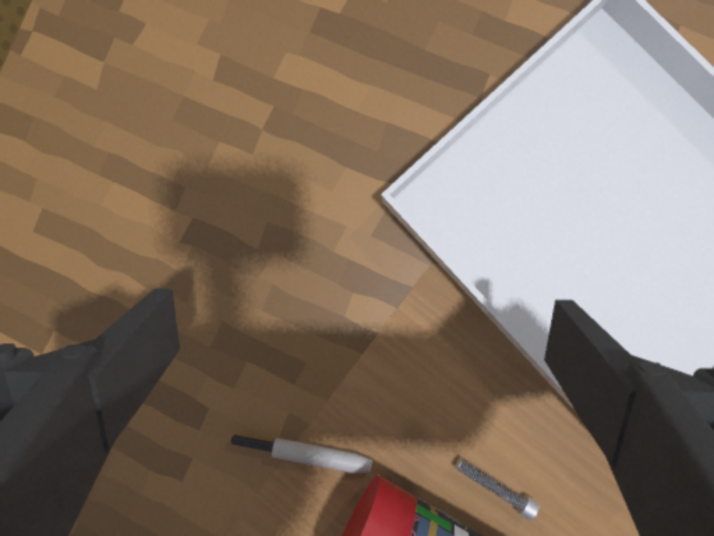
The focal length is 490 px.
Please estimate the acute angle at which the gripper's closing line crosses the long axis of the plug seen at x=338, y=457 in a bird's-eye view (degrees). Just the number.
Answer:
8
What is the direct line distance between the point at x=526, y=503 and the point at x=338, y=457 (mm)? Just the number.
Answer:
74
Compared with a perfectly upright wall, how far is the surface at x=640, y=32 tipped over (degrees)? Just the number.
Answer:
0
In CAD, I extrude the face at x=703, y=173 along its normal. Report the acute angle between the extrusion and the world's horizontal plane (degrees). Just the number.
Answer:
90
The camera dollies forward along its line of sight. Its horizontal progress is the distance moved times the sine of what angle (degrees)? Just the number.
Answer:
5
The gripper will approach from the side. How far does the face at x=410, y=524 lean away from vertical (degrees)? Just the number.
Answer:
31
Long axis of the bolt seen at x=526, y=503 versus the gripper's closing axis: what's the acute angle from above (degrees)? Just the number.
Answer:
30
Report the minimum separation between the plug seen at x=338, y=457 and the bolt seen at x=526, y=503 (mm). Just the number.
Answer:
33
